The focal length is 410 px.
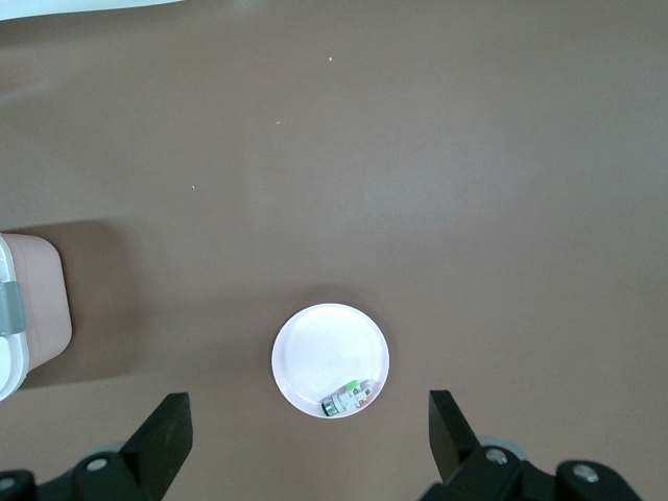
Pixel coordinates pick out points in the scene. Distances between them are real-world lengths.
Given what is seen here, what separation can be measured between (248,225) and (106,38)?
369 millimetres

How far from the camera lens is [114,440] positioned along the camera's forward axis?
25.89 inches

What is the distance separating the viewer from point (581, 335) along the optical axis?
647 mm

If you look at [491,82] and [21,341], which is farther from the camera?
[491,82]

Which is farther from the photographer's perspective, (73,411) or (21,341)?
(73,411)

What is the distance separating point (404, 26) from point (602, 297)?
1.753 ft

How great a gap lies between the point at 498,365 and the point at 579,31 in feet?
1.78

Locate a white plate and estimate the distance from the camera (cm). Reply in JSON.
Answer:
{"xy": [324, 350], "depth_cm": 64.4}

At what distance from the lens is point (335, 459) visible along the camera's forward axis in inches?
25.92

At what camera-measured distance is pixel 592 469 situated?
0.309ft

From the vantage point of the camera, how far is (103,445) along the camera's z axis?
25.91 inches

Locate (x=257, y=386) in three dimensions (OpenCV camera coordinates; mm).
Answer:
(-128, 218, 653)

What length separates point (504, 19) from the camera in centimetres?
62.4

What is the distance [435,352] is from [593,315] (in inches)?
10.27

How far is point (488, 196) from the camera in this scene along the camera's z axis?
2.092ft

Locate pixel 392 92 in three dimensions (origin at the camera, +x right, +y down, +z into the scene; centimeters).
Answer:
(8.8, -25.0, 63.0)

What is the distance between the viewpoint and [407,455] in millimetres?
658
